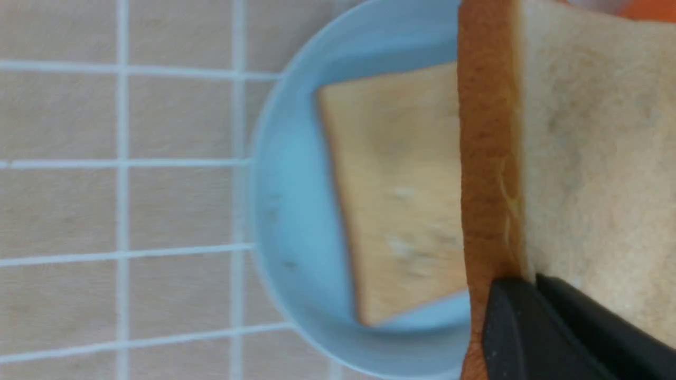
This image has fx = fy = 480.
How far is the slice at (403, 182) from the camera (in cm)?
25.1
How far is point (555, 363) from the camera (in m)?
0.080
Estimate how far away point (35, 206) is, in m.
0.202
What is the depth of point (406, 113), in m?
0.244
